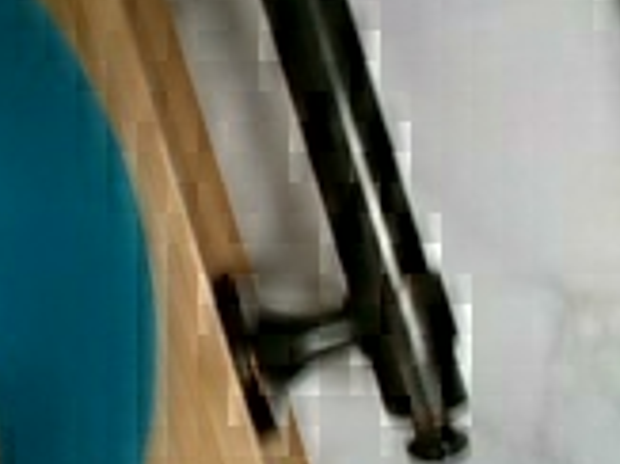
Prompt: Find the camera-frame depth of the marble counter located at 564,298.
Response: 391mm

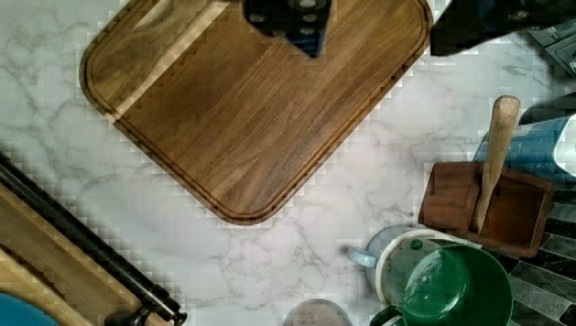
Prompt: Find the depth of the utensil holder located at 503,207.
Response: 514mm

